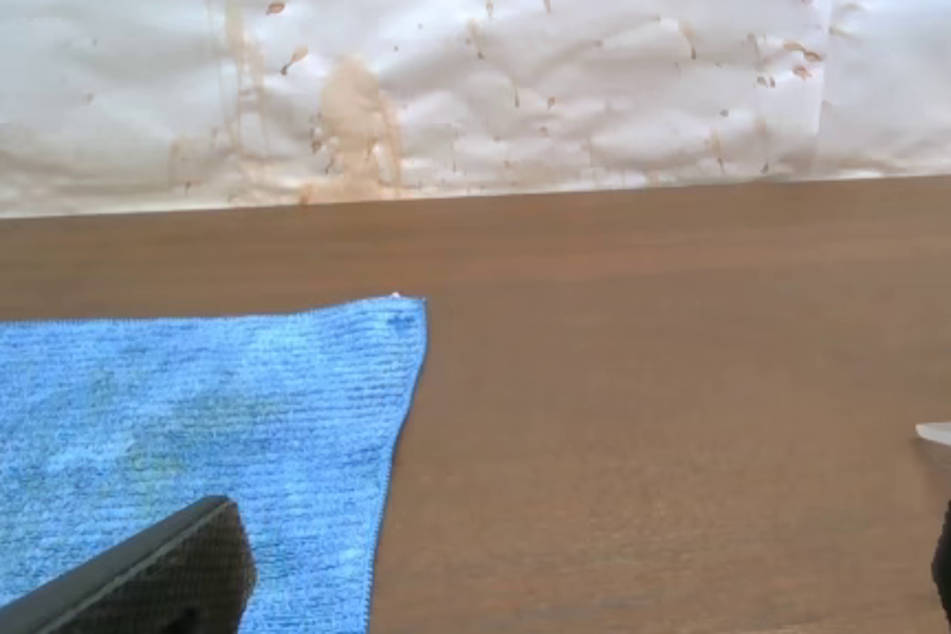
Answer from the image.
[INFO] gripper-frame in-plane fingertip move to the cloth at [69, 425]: left by 275 mm; down by 158 mm
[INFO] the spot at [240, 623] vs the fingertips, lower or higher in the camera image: lower
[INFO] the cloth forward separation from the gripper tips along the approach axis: 203 mm
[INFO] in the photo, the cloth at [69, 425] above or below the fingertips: above
